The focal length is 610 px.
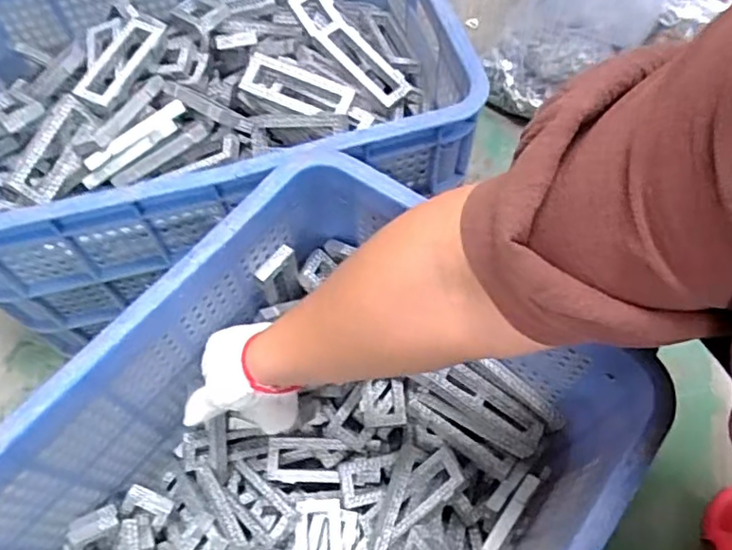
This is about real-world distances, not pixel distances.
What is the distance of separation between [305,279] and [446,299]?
29.6 centimetres

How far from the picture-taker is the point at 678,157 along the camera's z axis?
19.9cm

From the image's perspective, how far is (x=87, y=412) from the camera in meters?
0.461

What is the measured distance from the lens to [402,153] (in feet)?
1.855

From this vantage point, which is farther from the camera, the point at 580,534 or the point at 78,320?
the point at 78,320

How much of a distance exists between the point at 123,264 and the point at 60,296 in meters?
0.084

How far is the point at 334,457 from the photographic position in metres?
0.617

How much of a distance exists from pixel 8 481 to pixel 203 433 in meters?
0.179

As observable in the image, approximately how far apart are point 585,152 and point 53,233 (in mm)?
443

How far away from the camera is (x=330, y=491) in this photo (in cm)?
61.4

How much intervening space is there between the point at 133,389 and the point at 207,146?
0.249m

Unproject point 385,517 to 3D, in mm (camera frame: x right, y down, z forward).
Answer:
(18, 221, 554)

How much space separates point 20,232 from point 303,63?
1.002 feet

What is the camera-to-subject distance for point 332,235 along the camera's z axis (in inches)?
23.85

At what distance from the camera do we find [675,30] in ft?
2.784

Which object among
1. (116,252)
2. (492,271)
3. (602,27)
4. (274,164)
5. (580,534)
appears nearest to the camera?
(492,271)

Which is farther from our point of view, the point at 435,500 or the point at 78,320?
the point at 78,320

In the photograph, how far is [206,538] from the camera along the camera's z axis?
0.544 m

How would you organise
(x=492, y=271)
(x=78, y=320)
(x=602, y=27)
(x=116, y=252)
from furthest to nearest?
(x=602, y=27) > (x=78, y=320) > (x=116, y=252) > (x=492, y=271)

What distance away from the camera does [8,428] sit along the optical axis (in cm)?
40.9

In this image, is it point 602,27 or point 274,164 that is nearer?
point 274,164

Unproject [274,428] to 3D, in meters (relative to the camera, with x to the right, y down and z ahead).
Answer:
(-0.084, 0.139, 0.553)

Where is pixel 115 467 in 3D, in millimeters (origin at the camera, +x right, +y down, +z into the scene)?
(-226, 173, 547)
